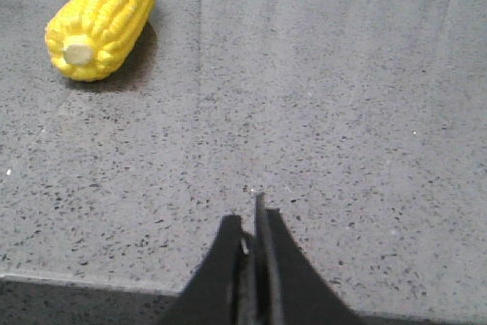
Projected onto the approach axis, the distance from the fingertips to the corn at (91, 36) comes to 183 mm.
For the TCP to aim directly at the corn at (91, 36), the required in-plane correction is 94 mm left and 16 mm up.
